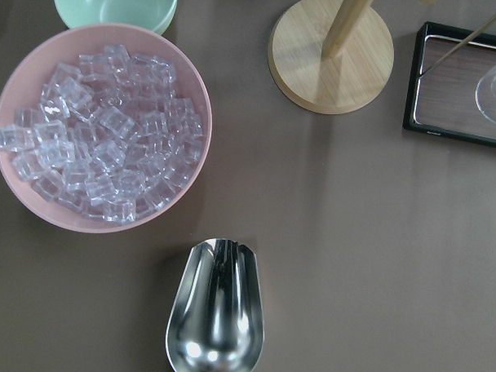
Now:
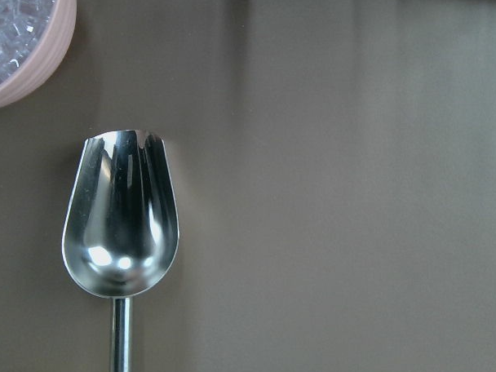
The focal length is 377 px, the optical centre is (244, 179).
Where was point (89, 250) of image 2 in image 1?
[185, 343]
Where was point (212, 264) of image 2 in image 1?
[281, 363]
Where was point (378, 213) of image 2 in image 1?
[425, 331]
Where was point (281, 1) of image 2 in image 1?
[355, 146]
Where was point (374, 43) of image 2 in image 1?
[429, 187]
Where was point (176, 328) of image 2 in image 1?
out of view
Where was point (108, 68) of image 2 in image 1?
[212, 186]
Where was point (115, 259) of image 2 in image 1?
[205, 352]
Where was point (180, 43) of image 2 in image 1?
[272, 172]
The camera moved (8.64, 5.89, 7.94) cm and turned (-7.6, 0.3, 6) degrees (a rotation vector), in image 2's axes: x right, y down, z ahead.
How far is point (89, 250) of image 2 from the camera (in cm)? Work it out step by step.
Match in image 1: (185, 343)
Lens distortion: small
Without the rotation = (185, 343) rotated by (7.6, -0.3, -6) degrees = (200, 292)
Disparity in x = 200 - 89 = 111 px
Pixels from centre = 200 - 244 = -44 px
Depth = (focal length * move right - pixels from centre * move ahead) / disparity = (377 * 8.64 - (-44) * 7.94) / 111 = (3257.28 - (-349.36)) / 111 = 3606.64 / 111 = 32.5 cm
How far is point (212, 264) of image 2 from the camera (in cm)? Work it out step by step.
Match in image 1: (281, 363)
Lens distortion: small
Without the rotation = (281, 363) rotated by (7.6, -0.3, -6) degrees = (293, 300)
Disparity in x = 293 - 212 = 81 px
Pixels from centre = 293 - 244 = 49 px
Depth = (focal length * move right - pixels from centre * move ahead) / disparity = (377 * 8.64 - 49 * 7.94) / 81 = (3257.28 - 389.06) / 81 = 2868.22 / 81 = 35.4 cm
